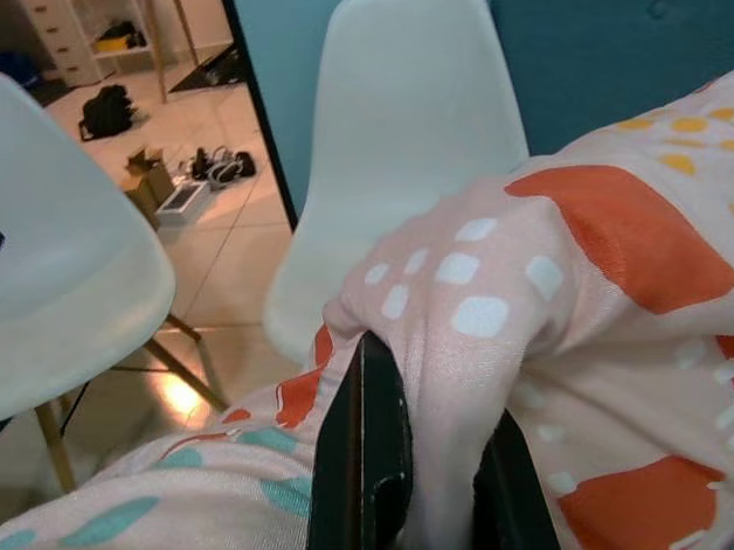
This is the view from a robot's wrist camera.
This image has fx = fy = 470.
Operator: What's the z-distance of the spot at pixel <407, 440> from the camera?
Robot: In this image, the depth of the spot at pixel <407, 440> is roughly 0.068 meters.
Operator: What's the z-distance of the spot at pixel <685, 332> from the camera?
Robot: As far as I can tell, the spot at pixel <685, 332> is 0.105 meters from the camera.
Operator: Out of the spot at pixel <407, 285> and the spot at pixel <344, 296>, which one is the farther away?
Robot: Between the spot at pixel <407, 285> and the spot at pixel <344, 296>, the object deeper in the scene is the spot at pixel <344, 296>.
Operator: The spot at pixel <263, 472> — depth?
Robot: Measured from the camera, the spot at pixel <263, 472> is 0.102 meters away.
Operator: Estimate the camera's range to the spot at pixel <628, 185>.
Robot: As far as I can tell, the spot at pixel <628, 185> is 0.115 meters from the camera.
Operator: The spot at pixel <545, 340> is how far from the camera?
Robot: In this image, the depth of the spot at pixel <545, 340> is roughly 0.083 meters.
